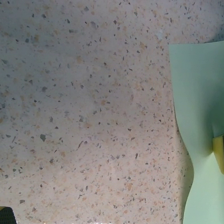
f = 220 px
sideways move to the sheet located at <209, 103> ... 0.085 m right
the sheet located at <209, 103> camera distance ... 0.214 m
